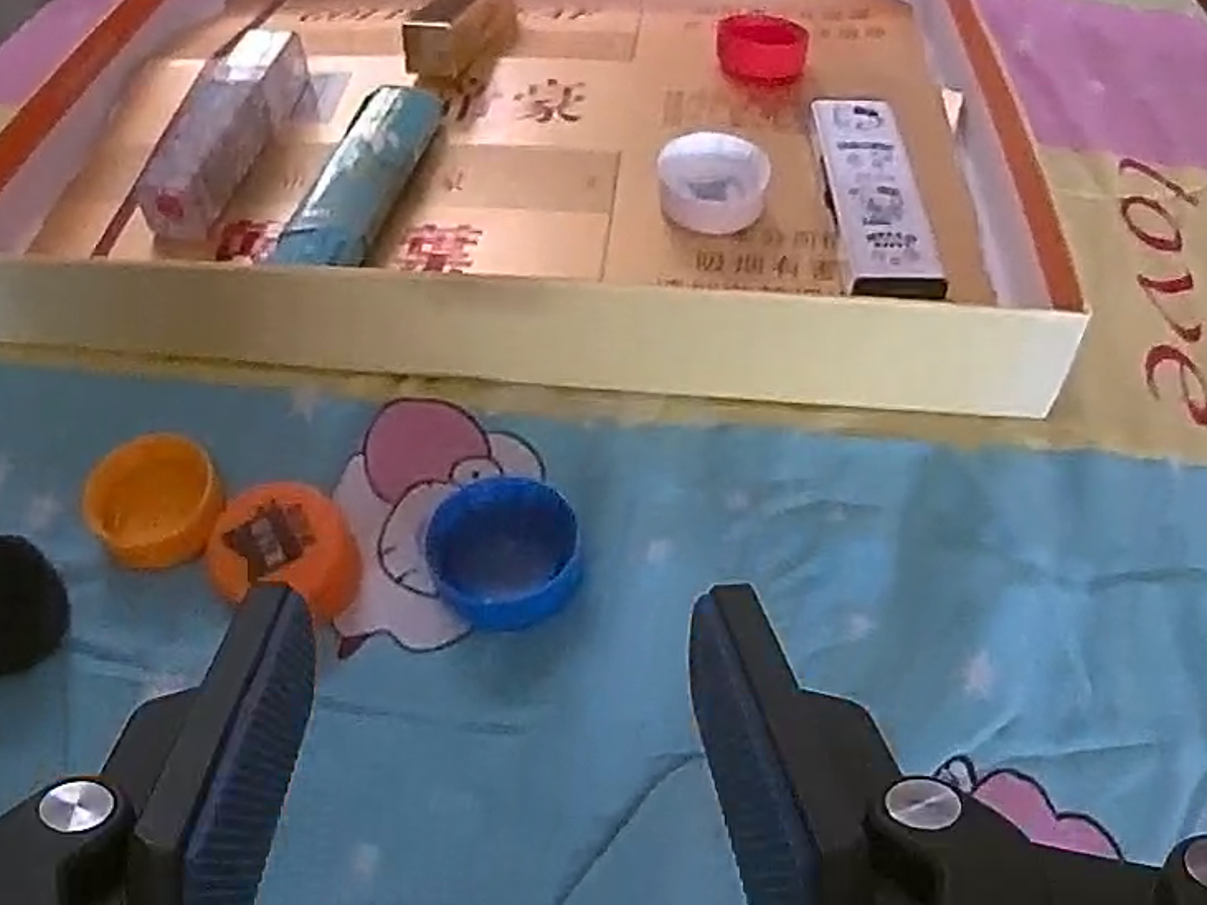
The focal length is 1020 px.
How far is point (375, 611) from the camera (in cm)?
19.6
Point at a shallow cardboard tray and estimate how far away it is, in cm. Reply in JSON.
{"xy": [496, 352], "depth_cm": 22.9}
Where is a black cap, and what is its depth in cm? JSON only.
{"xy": [0, 605], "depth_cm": 19.1}
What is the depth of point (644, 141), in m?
0.29
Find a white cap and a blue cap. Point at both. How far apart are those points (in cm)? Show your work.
White cap: at (710, 177), depth ≈ 26.6 cm
Blue cap: at (506, 547), depth ≈ 19.8 cm
Offset in the image plane ≈ 10.0 cm
Depth offset = 26.6 − 19.8 = 6.8 cm
Total distance = √(offset in the image plane² + depth offset²) = √(10.0² + 6.8²) = 12.1 cm
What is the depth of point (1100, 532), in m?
0.19
